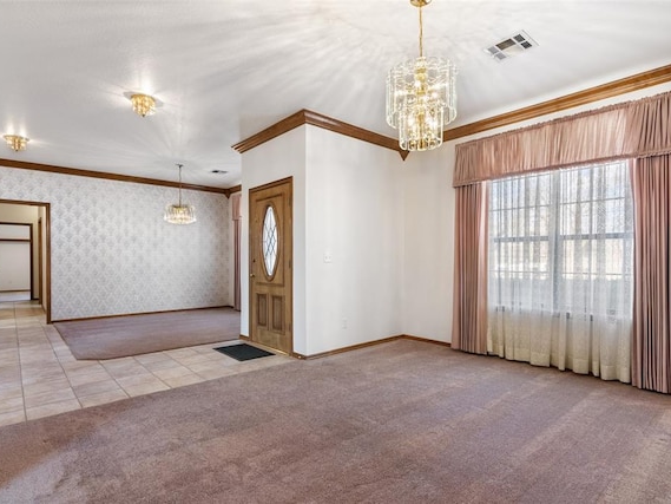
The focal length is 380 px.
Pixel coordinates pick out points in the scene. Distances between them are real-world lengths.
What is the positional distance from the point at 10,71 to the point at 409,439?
4651 millimetres

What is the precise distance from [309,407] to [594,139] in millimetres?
3684

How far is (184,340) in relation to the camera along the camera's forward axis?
5443 millimetres

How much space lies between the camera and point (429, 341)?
530cm

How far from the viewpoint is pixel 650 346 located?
3469mm

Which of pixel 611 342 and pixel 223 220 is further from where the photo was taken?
pixel 223 220

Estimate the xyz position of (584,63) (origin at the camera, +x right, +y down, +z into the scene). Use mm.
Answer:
(2235, -1699, 3489)

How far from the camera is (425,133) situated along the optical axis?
278cm

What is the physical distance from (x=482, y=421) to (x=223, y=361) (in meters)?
2.85

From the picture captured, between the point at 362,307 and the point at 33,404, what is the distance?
3.55 metres

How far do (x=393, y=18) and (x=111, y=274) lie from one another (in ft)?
23.7

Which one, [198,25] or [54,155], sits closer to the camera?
[198,25]

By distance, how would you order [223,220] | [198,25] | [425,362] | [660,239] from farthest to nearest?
[223,220]
[425,362]
[660,239]
[198,25]

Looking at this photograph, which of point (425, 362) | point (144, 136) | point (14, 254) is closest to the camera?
point (425, 362)

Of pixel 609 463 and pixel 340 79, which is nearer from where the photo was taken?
pixel 609 463

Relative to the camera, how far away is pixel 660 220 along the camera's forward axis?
11.2 ft

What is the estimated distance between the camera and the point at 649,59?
343 cm

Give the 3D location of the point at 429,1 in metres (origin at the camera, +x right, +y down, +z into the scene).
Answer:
(0.62, -1.65, 2.53)

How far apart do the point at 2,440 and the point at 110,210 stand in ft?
19.8

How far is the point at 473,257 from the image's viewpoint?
4.70 meters

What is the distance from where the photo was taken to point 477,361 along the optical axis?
14.4ft

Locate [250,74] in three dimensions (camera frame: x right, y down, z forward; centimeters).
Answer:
(-81, -168, 357)

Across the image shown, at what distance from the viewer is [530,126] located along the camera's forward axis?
4.25 metres
